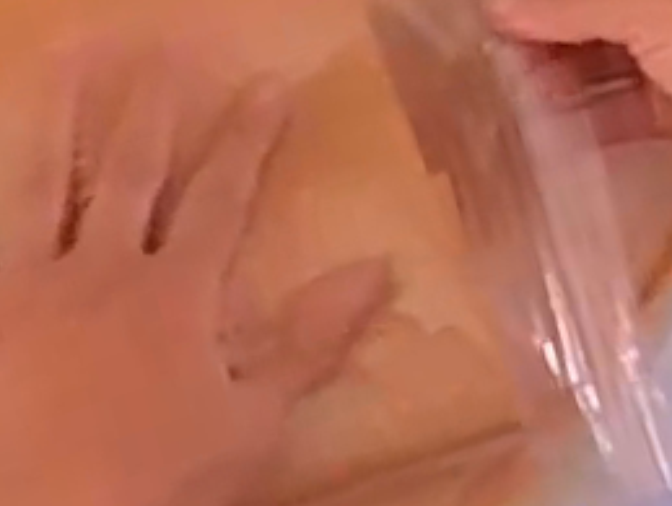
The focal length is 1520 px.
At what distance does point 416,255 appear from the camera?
42.8cm

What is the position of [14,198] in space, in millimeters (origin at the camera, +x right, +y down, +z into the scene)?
(-90, -15, 419)

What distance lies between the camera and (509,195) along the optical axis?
1.482ft

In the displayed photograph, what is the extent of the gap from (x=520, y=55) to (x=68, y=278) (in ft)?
0.503

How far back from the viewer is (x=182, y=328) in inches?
15.96

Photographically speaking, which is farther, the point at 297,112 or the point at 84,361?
the point at 297,112

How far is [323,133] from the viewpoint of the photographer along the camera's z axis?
17.14 inches

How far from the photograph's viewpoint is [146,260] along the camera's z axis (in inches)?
16.15

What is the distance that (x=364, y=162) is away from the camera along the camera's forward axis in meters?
0.434

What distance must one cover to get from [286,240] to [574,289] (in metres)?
0.085

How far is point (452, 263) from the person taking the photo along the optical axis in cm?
43.0

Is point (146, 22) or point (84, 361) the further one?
point (146, 22)

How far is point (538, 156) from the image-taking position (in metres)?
0.457

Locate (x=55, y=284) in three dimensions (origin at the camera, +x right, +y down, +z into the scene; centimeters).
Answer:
(-7.5, 0.8, 40.4)

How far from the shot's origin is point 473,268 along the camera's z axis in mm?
433

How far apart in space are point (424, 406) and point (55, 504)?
10.8cm

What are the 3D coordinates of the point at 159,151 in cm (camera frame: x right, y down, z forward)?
(-5.0, -2.8, 42.6)

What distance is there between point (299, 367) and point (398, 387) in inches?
1.19

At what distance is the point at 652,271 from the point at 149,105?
170 millimetres

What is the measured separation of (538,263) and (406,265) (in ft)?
0.134
